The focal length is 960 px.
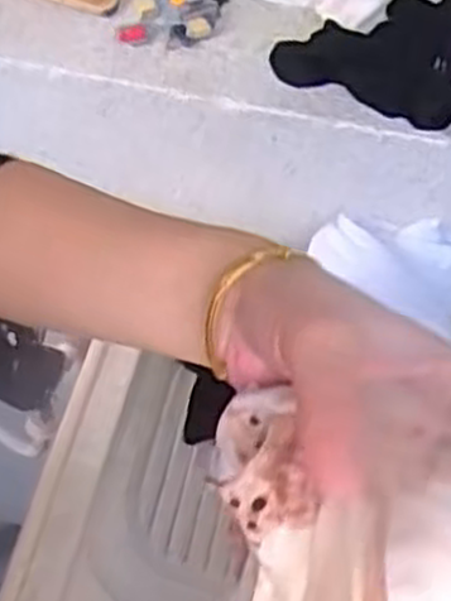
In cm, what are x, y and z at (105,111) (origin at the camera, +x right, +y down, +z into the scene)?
(-10.3, -16.1, 82.6)

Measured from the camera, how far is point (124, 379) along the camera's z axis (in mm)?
767

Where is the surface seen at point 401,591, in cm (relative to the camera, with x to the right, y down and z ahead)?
(4.8, 7.9, 25.8)

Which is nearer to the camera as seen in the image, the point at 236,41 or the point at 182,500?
the point at 182,500

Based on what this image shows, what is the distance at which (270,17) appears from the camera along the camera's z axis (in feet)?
2.83

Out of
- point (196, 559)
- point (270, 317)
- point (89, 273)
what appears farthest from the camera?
point (196, 559)

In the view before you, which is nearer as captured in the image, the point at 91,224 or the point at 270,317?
the point at 270,317

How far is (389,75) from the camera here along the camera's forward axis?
0.79 metres

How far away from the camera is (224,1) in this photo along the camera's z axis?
853 millimetres

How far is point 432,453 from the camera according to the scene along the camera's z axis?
0.905 ft

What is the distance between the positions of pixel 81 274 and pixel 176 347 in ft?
0.18

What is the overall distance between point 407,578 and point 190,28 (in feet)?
2.16

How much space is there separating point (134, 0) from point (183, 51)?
2.59 inches

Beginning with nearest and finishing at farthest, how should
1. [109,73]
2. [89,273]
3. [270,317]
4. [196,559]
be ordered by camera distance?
1. [270,317]
2. [89,273]
3. [196,559]
4. [109,73]

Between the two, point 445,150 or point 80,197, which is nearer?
point 80,197

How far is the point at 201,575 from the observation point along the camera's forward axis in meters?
0.72

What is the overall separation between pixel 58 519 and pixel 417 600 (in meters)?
0.47

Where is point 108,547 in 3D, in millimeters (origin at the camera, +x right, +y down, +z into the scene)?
(-87, 183, 695)

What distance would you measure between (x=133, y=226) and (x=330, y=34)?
17.49 inches

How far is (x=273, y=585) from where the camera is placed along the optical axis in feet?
1.14

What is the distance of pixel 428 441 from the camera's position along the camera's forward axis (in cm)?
27.9

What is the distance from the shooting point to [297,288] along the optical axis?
33.4 centimetres

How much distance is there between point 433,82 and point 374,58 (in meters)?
0.05
